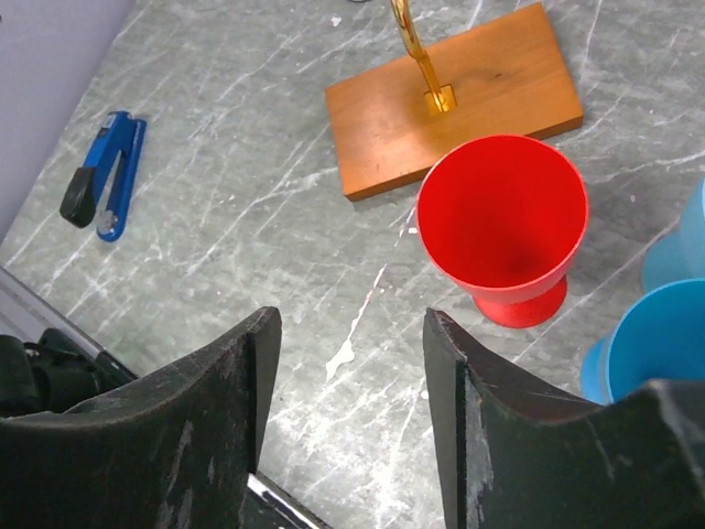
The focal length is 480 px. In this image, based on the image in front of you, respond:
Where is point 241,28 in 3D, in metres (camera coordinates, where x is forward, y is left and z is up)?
(0.565, 0.131, 0.279)

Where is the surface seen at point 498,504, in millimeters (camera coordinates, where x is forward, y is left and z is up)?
(68, -21, -35)

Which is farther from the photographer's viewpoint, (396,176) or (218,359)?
(396,176)

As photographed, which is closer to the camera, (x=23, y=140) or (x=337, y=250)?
(x=337, y=250)

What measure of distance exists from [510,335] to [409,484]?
143 mm

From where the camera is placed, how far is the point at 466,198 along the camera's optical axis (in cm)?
28.3

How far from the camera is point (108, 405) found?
81 millimetres

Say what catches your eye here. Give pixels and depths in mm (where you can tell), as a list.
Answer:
- table [225, 165]: 525 mm
- red wine glass [502, 220]

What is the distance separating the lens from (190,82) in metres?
0.576

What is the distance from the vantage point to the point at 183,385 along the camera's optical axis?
0.293 ft

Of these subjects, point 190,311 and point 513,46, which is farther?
point 190,311

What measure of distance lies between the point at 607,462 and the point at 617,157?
39.5cm

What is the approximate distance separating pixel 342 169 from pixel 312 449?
251mm

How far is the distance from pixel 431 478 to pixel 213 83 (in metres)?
0.479

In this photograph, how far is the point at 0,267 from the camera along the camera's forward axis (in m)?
0.624

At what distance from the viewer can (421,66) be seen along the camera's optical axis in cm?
36.5

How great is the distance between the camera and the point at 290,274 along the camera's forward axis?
46.3cm

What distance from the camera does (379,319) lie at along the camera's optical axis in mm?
418
